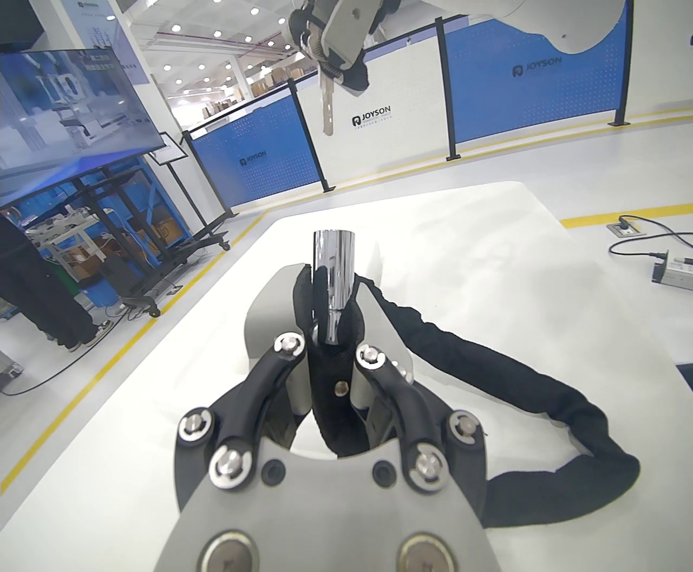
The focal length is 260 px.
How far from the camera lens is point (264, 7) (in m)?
3.745

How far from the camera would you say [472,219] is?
0.447m

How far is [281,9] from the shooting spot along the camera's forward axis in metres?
3.843

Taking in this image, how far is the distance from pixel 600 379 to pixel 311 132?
131.01 inches

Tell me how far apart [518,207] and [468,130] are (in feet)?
9.065

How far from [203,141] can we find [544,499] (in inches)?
161.15

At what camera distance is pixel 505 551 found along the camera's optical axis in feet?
0.443

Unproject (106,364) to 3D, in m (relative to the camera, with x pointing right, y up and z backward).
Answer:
(-1.471, -0.478, -1.625)

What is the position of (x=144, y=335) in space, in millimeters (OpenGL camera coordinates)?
(-1310, -310, -1772)

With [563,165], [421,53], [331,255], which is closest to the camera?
[331,255]

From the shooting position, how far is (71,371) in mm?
1695

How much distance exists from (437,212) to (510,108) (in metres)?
2.816

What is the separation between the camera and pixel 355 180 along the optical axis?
3.161 meters

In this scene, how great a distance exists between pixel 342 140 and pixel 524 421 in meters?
3.256

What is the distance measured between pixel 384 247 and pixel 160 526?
0.443 metres

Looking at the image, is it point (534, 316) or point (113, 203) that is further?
point (113, 203)

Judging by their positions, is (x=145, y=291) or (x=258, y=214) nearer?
(x=145, y=291)

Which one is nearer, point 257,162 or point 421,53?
point 421,53

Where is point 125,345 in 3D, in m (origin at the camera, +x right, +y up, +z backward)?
(-1.434, -0.377, -1.752)

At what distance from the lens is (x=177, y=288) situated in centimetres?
227.4

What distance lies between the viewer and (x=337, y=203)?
278.2cm

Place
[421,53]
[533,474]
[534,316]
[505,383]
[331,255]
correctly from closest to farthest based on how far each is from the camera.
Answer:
[331,255]
[533,474]
[505,383]
[534,316]
[421,53]

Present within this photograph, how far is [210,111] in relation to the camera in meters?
3.764
